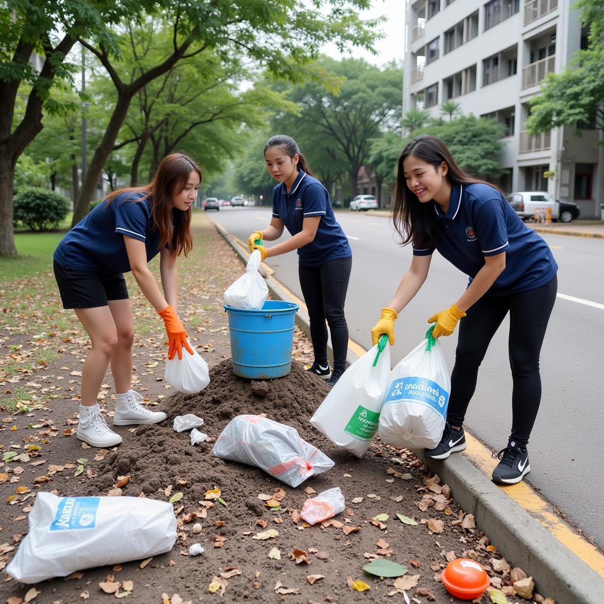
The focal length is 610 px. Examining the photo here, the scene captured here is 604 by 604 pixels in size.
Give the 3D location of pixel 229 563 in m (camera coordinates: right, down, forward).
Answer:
(-0.29, 1.05, 2.43)

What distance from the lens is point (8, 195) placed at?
1269cm

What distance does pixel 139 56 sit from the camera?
2042 centimetres

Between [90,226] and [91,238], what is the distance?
0.25ft

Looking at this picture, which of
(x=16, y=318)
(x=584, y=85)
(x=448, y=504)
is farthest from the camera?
(x=584, y=85)

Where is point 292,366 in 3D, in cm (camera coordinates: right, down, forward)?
(-7, 47, 439)

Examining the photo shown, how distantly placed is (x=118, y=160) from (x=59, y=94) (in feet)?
37.6

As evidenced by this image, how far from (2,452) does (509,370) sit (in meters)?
4.05

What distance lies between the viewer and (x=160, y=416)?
3.96m

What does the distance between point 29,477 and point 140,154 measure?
22.3 metres

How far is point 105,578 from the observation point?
235 cm

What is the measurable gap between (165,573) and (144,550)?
0.41 ft

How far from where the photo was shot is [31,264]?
12242 mm

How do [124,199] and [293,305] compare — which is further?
[293,305]

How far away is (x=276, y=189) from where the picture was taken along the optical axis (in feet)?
15.0

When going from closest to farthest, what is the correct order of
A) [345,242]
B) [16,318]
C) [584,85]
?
[345,242] → [16,318] → [584,85]

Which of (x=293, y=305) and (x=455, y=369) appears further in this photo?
(x=293, y=305)

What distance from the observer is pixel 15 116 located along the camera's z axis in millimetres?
22016

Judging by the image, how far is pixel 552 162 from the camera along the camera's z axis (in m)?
29.7

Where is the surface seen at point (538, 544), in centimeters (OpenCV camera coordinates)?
(92, 94, 235)

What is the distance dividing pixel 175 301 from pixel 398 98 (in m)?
50.5

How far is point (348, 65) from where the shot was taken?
170ft
